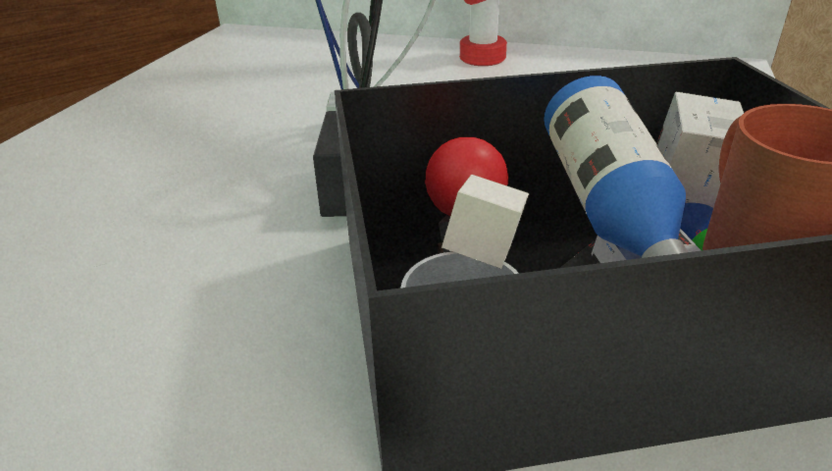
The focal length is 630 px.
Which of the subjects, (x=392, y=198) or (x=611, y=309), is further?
(x=392, y=198)

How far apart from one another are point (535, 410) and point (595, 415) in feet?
0.148

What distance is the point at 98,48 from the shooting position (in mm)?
2932

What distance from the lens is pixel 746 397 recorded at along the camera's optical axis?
435 mm

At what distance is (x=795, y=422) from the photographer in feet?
1.518

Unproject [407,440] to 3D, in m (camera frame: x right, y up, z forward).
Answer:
(-0.005, -0.130, 0.399)

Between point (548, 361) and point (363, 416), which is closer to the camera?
point (548, 361)

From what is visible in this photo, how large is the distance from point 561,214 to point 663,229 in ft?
0.855

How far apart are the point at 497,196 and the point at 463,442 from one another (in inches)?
6.58

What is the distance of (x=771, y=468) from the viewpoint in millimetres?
432

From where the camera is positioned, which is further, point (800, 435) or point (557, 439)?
point (800, 435)

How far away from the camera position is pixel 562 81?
602 mm

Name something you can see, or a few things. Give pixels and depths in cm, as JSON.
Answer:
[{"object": "cube", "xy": [484, 221], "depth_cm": 43.2}]

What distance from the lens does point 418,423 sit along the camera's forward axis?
1.285ft

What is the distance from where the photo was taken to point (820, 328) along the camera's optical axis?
0.406 meters

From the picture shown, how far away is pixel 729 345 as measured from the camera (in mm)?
401

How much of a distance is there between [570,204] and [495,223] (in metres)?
0.280

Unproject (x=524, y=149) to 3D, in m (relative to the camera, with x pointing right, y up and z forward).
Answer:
(0.110, 0.087, 0.636)
